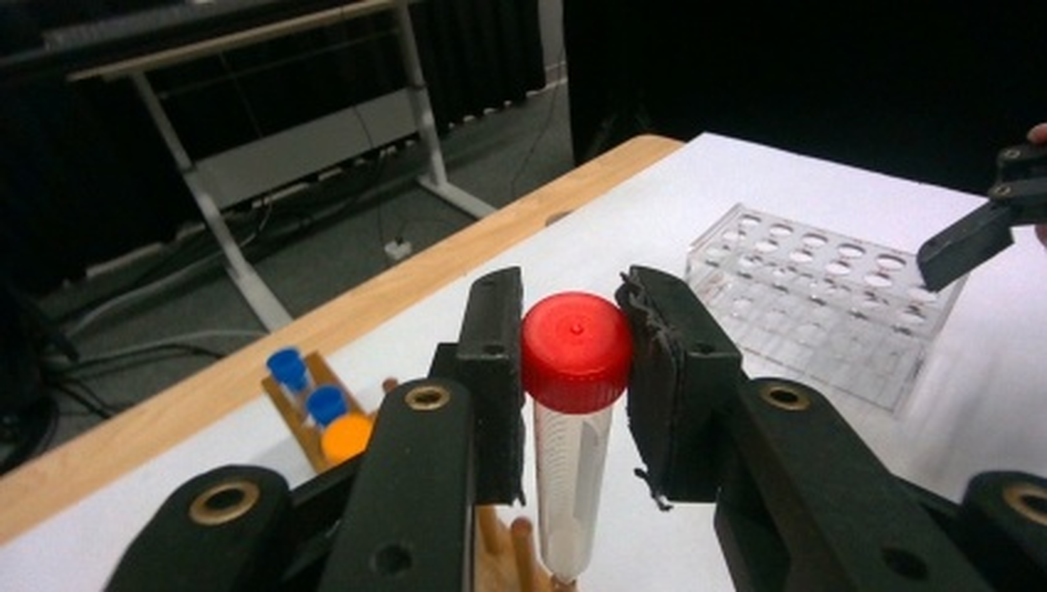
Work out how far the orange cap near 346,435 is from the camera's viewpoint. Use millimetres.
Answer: Maybe 213 millimetres.
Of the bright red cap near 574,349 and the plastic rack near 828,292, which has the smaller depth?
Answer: The bright red cap, by the look of it.
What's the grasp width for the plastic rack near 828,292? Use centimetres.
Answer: About 9.8 centimetres, judging by the image.
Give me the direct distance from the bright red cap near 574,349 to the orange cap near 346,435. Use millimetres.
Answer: I'd say 155 millimetres.
